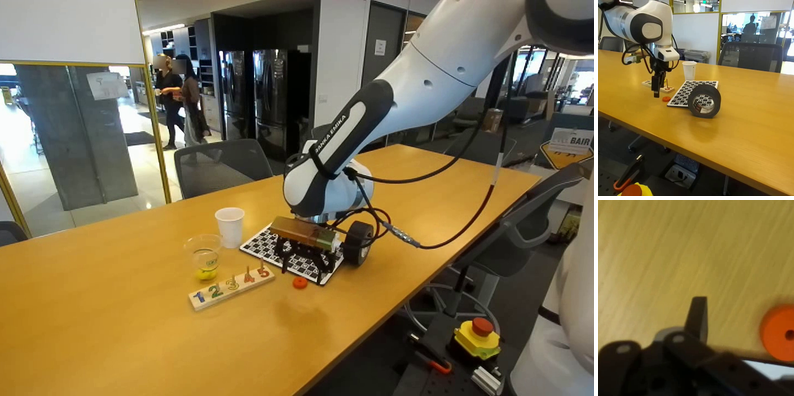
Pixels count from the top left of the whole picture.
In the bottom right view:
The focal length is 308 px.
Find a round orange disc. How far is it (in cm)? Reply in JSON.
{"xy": [779, 343], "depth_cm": 20.0}
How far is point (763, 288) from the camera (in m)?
0.202
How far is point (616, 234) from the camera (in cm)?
18.7
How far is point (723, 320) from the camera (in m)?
0.204
